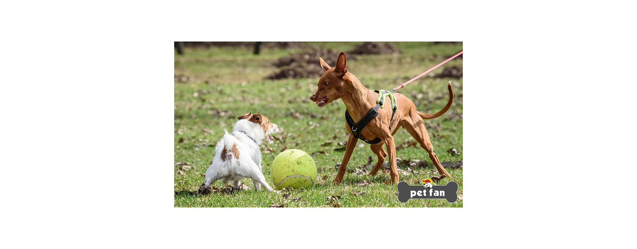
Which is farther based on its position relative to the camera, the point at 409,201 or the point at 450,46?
the point at 450,46

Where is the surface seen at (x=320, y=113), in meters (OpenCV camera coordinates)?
(0.06, -0.26, 12.24)

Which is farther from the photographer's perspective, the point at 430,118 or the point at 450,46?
the point at 450,46

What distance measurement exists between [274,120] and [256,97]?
6.48 feet

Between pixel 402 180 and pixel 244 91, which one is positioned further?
pixel 244 91

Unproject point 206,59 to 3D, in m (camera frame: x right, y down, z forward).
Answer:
(-3.60, -2.08, 16.19)

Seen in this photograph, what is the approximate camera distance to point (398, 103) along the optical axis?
256 inches

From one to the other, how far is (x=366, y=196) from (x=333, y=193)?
1.39 ft

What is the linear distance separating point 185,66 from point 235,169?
10.7 meters

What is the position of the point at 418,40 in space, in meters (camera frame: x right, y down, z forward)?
(1.31, -1.10, 6.57)

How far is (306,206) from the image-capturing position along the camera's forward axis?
5781 millimetres

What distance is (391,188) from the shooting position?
20.0ft

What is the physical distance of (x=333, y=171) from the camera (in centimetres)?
748

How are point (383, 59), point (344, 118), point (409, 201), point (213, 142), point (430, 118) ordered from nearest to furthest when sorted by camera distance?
point (409, 201) < point (430, 118) < point (213, 142) < point (344, 118) < point (383, 59)

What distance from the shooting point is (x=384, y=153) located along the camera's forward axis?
693 cm

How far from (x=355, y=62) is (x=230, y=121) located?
5230mm

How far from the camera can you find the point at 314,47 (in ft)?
54.5

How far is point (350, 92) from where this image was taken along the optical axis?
5.96m

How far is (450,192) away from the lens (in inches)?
231

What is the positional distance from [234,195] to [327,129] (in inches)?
196

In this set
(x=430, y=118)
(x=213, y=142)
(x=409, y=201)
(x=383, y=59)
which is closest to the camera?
(x=409, y=201)

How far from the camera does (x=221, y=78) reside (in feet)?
48.7

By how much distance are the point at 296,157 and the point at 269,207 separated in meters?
0.71
